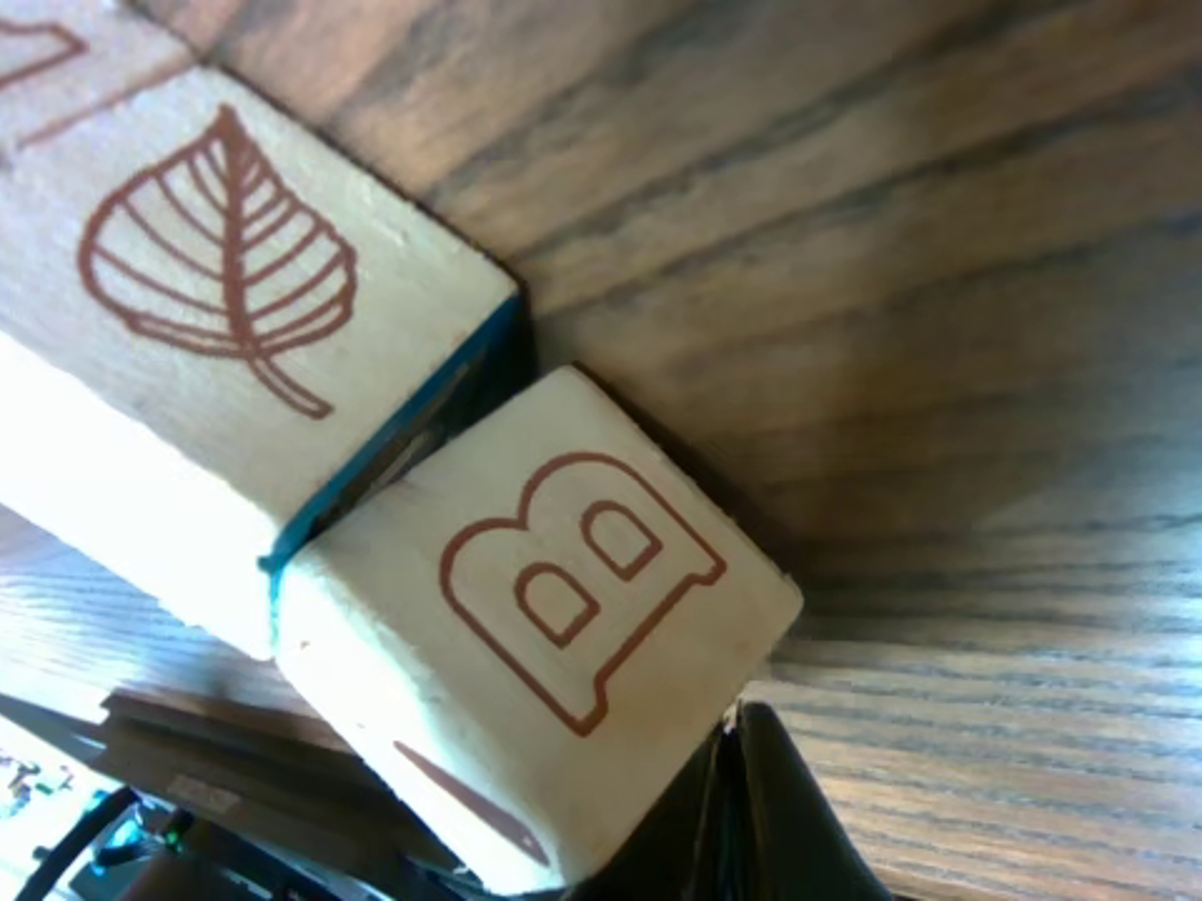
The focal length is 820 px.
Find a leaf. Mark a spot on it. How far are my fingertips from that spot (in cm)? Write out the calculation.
Where the fingertips would meet: at (722, 745), depth: about 9.5 cm
Leaf: at (216, 264), depth: about 6.0 cm
Ahead = object depth - fingertip depth = 6.0 - 9.5 = -3.5 cm
Right of the fingertips: about -3.7 cm
Down from the fingertips: about -4.8 cm
Total distance = sqrt(ahead^2 + right^2 + down^2) = sqrt((-3.5)^2 + (-3.7)^2 + (-4.8)^2) = 7.0 cm
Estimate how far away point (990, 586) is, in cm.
7.2
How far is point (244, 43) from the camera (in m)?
0.062
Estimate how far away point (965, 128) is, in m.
0.045
